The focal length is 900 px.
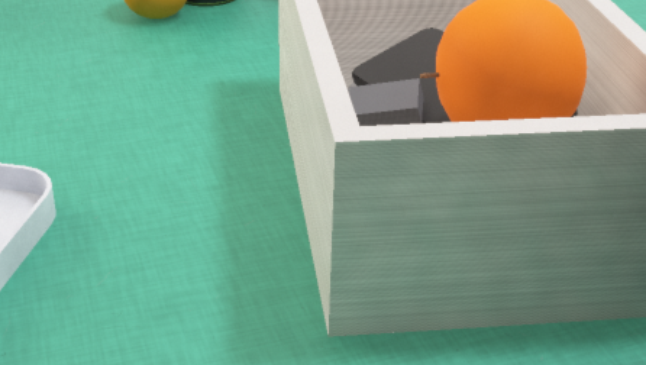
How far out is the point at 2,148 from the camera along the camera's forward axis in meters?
0.64

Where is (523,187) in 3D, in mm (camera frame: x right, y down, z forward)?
(98, 2, 449)

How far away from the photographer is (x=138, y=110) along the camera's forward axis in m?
0.70

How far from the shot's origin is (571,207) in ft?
1.51

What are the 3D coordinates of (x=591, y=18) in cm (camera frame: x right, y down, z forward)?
(17.0, -10.4, 57.9)

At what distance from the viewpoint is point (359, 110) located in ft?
1.81

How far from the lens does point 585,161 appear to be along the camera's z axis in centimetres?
44.6

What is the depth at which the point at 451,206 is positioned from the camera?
450mm

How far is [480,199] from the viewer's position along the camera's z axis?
0.45 meters

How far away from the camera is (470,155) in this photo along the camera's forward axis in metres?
0.43

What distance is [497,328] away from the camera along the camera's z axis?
1.626 feet
